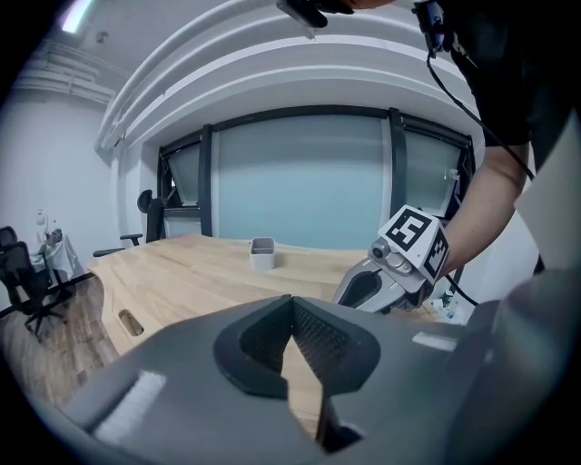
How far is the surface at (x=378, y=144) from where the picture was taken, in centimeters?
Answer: 89.8 centimeters
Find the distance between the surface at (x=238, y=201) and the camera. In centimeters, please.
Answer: 128.4 centimeters
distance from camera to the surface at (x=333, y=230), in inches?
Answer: 43.6 inches
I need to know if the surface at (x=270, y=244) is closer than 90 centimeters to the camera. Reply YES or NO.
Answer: YES
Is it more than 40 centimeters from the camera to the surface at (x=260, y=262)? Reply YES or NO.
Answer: YES
